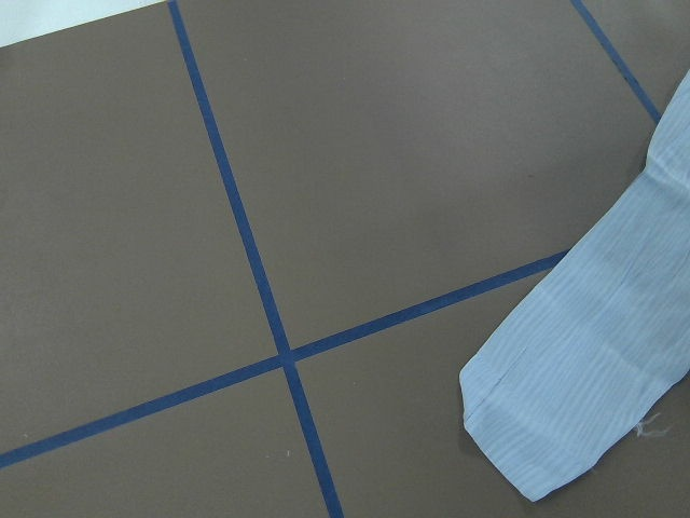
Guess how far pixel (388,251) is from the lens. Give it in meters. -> 0.430 m
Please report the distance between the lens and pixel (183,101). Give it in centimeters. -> 48.1 cm
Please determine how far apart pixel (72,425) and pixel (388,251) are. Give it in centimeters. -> 28.3 cm
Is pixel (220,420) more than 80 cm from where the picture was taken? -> nope
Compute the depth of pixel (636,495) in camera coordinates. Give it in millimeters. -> 366 mm
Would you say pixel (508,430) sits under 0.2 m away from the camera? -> nope
